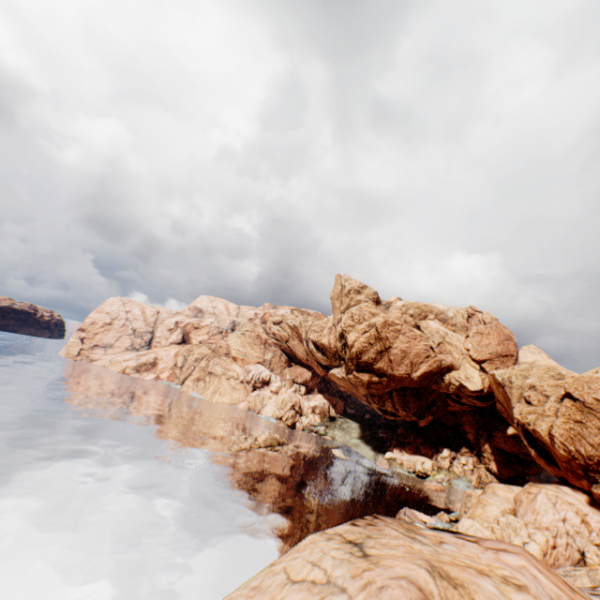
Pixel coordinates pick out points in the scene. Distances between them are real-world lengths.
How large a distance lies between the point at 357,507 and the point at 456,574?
46901mm

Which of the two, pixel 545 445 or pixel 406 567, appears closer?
pixel 406 567

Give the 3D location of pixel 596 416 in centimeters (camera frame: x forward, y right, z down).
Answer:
(3706, 3666, 1442)

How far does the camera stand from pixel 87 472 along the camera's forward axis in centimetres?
3731

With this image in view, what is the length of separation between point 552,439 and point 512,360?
32.4m

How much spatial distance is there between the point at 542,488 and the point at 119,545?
46967 mm

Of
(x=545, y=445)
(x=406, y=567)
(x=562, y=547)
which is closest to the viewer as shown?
(x=406, y=567)

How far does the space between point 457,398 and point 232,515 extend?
5495 centimetres

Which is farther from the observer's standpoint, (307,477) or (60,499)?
(307,477)

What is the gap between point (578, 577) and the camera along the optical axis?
102 ft

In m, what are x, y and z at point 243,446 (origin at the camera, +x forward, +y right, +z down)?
(58.50, -11.06, 28.61)

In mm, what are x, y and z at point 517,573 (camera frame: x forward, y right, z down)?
(6945, 5024, 6327)

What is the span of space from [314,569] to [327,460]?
6385 centimetres

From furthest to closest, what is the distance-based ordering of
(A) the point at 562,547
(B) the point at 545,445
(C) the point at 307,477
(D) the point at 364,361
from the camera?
(D) the point at 364,361 → (C) the point at 307,477 → (B) the point at 545,445 → (A) the point at 562,547

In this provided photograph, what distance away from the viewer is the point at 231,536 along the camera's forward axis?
31609mm

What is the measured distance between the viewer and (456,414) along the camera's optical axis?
7919 cm

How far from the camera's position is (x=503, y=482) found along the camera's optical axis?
69.6 metres

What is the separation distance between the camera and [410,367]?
6219cm

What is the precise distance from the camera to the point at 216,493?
39.7 metres

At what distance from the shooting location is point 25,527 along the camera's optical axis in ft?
86.5

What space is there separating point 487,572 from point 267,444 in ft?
204

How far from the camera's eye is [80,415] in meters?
55.9

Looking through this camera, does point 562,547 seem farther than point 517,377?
No
